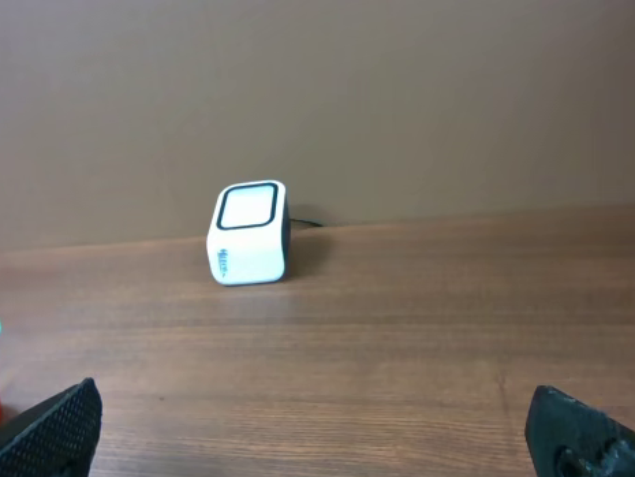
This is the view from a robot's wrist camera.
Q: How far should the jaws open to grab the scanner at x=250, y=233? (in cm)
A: ~9.4 cm.
